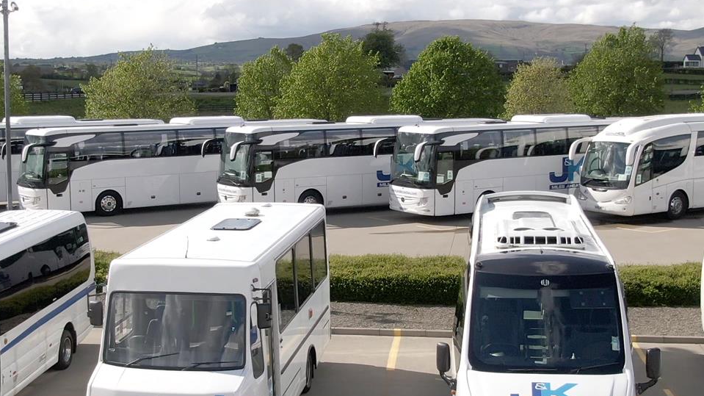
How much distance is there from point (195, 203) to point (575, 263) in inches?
947

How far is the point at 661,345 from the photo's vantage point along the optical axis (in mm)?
15089

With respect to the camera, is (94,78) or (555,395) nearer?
(555,395)

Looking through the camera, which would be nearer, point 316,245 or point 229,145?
point 316,245

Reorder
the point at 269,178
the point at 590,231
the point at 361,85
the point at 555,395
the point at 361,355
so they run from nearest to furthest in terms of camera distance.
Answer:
the point at 555,395 < the point at 590,231 < the point at 361,355 < the point at 269,178 < the point at 361,85

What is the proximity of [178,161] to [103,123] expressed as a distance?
10.1 ft

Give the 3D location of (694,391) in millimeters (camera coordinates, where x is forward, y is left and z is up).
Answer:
(12801, -4827, -2730)

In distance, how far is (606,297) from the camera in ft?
32.0

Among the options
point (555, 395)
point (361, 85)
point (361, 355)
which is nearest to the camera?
point (555, 395)

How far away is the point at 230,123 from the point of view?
33.9 m

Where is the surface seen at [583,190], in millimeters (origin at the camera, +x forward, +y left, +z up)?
(29080, -7424, 227)

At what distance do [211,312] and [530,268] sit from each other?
3.51 m

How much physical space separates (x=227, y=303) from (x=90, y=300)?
6.46ft

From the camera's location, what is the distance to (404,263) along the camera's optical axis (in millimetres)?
18651

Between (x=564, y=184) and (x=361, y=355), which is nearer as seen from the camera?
(x=361, y=355)

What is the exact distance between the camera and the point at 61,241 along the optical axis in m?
14.0

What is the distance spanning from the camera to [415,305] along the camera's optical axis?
689 inches

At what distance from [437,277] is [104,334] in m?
8.86

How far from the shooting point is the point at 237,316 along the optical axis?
9.61 meters

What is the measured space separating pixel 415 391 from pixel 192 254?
14.4ft

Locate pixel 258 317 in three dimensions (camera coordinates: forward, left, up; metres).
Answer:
(9.77, 1.02, -1.30)

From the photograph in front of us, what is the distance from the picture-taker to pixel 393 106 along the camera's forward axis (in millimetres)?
56295

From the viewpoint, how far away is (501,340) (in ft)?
31.3
